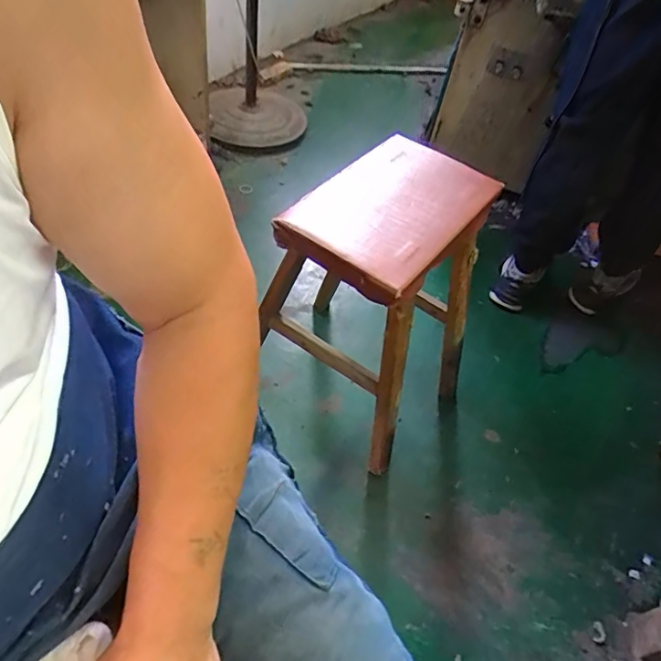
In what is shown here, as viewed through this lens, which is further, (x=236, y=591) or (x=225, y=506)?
(x=236, y=591)

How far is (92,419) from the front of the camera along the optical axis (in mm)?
374

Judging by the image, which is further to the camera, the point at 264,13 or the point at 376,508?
the point at 264,13

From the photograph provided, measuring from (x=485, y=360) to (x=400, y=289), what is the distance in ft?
2.302

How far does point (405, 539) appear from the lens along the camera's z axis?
3.283ft

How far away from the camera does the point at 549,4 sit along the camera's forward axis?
930 millimetres

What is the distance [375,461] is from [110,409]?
0.729 meters

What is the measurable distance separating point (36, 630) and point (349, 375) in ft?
2.144

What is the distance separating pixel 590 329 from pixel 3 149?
4.791ft

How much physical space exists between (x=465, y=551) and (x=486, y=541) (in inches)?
2.04

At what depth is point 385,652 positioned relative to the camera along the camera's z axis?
421 millimetres

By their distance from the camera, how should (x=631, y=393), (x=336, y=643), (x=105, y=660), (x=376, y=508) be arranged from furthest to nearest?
(x=631, y=393)
(x=376, y=508)
(x=336, y=643)
(x=105, y=660)

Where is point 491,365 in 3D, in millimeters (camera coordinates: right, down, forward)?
(405, 88, 1304)

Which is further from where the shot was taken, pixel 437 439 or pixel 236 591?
pixel 437 439

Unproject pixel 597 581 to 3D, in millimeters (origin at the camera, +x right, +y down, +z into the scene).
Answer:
(512, 480, 994)

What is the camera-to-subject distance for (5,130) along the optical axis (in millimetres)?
195

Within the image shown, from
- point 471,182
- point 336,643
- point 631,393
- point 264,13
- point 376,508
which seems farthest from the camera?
point 264,13

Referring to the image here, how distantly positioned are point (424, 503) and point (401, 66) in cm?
157.9

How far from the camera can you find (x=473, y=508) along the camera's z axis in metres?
1.060

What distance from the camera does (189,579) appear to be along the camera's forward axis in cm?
33.4

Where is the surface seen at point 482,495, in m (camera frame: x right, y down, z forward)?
(0.317, 0.344, 1.083)

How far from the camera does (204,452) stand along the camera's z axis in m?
0.340

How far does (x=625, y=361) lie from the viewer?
1370 millimetres
